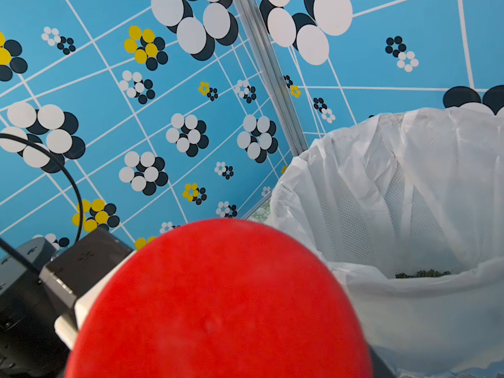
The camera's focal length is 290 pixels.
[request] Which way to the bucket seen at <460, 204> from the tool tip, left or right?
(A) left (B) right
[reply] (B) right
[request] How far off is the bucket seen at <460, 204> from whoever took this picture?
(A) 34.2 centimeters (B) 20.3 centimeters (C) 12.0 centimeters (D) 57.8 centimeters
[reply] (A) 34.2 centimeters
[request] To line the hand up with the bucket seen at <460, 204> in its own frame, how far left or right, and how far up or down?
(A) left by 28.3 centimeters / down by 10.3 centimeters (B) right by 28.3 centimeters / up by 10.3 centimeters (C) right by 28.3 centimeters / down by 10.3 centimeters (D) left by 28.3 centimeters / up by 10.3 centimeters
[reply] (C) right by 28.3 centimeters / down by 10.3 centimeters
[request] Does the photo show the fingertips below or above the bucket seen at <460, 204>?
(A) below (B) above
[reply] (A) below
